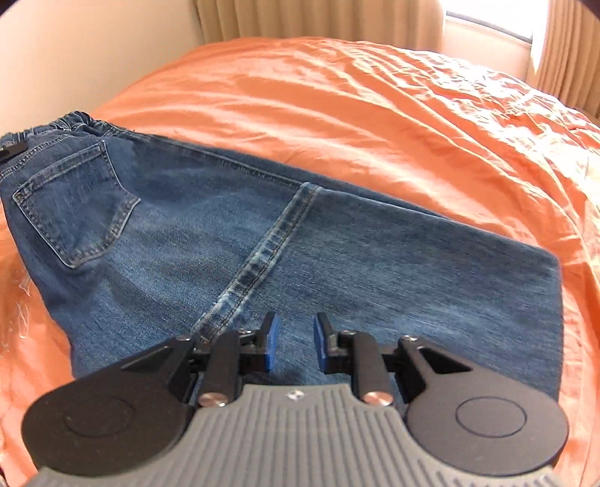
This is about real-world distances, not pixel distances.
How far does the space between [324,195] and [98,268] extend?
22.8 cm

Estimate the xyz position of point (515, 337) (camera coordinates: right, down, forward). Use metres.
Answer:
(0.172, 0.068, 0.165)

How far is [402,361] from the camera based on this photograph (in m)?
0.079

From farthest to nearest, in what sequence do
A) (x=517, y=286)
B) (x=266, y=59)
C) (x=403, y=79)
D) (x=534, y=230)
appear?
1. (x=266, y=59)
2. (x=403, y=79)
3. (x=534, y=230)
4. (x=517, y=286)

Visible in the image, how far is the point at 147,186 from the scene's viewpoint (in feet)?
0.949

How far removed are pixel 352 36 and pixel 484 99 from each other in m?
1.069

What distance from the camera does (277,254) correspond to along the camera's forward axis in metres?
0.215

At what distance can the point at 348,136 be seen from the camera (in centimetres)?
32.8

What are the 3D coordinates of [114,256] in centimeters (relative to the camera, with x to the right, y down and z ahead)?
(-17.6, 0.5, 23.0)

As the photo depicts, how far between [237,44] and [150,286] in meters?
0.942

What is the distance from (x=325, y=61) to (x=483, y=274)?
60.4 centimetres

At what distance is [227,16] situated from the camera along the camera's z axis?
1187mm

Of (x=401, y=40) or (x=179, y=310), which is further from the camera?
(x=401, y=40)

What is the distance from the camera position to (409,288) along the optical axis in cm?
19.8

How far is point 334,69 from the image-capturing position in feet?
1.637

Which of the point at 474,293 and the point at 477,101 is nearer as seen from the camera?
the point at 474,293

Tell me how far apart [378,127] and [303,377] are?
0.313 metres

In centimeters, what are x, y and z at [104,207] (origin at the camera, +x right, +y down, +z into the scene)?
(-21.9, -5.0, 26.2)

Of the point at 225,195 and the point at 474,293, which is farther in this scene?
the point at 225,195

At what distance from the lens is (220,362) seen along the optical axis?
0.238 feet

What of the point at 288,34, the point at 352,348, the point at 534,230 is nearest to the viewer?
the point at 352,348

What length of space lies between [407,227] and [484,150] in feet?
0.681

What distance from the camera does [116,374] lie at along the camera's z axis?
2.29 inches
